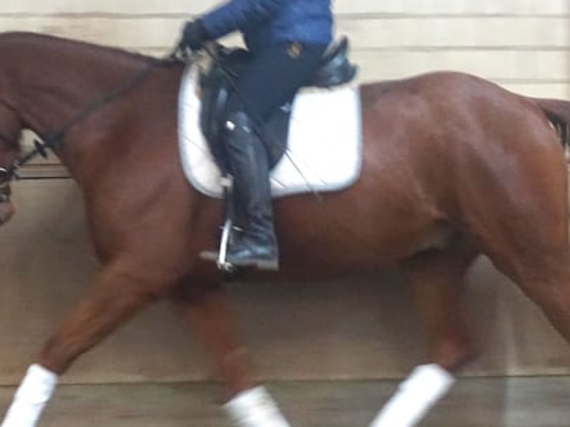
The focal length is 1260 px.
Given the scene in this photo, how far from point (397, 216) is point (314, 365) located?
3.79 feet

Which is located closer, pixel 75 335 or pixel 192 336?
pixel 75 335

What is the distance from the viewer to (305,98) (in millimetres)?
5256

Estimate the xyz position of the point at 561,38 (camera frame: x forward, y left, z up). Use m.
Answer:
(6.61, -1.45, 0.92)

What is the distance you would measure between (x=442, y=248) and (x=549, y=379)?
1.04 meters

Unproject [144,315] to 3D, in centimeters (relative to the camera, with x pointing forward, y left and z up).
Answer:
(610, 68, -50)

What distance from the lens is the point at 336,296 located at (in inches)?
241

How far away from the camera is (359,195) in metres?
5.26

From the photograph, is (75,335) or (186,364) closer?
(75,335)

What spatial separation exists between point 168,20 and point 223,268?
73.2 inches

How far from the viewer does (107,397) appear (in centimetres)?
609

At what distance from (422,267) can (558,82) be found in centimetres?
155

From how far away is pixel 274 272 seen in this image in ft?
17.7

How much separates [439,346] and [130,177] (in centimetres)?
157

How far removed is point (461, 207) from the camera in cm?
530

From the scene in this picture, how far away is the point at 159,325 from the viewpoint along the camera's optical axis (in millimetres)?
6095

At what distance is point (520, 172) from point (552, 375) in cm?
137

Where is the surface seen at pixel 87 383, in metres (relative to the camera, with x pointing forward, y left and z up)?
(6.10, 0.95, -0.82)

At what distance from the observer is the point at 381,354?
613 cm

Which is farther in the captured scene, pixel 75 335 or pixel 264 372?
pixel 264 372

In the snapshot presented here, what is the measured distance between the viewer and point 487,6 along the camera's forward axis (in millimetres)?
6580
